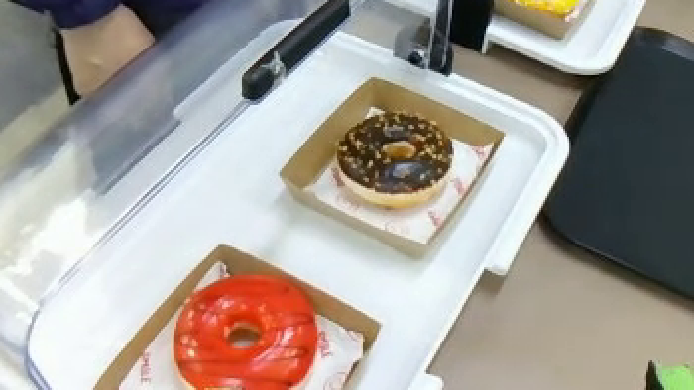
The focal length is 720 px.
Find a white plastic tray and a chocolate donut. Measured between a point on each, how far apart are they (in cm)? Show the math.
White plastic tray: at (225, 198), depth ≈ 54.9 cm
Chocolate donut: at (397, 157), depth ≈ 57.0 cm
Gap in the image plane ≈ 13.8 cm
Depth gap = 57.0 - 54.9 = 2.1 cm
Total distance = √(gap in the image plane² + depth gap²) = √(13.8² + 2.1²) = 14.0 cm
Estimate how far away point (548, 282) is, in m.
0.535
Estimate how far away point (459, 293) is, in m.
0.511
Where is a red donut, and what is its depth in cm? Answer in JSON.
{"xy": [246, 335], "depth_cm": 45.0}
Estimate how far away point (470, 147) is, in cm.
60.4
